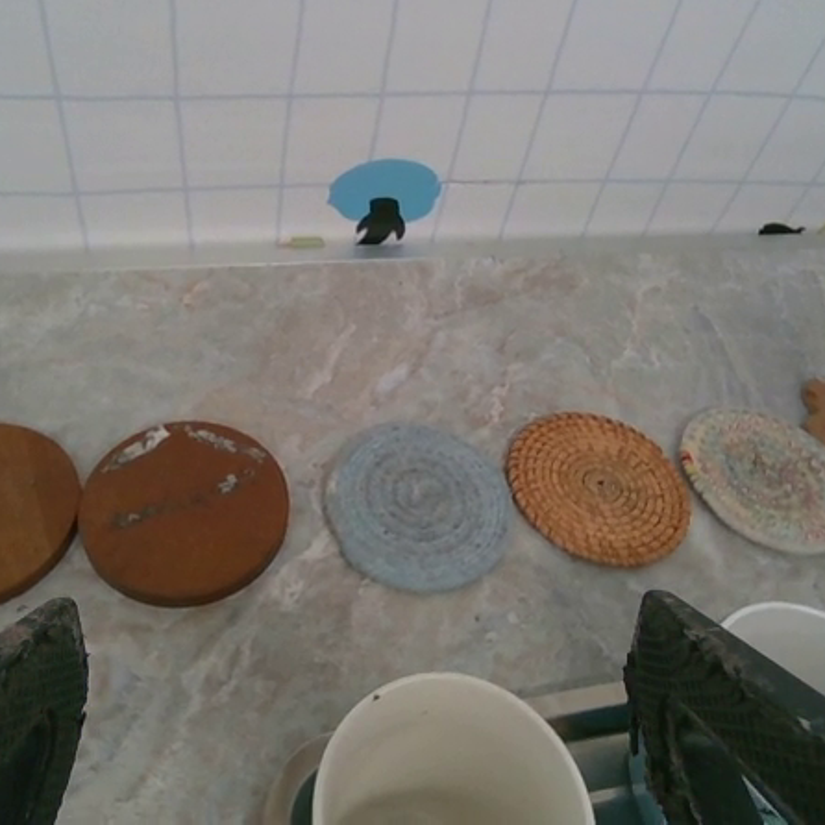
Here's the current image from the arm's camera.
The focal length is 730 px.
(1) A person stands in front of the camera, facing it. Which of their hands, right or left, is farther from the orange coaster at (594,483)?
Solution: Right
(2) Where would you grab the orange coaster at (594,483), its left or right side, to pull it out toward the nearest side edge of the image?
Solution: Right
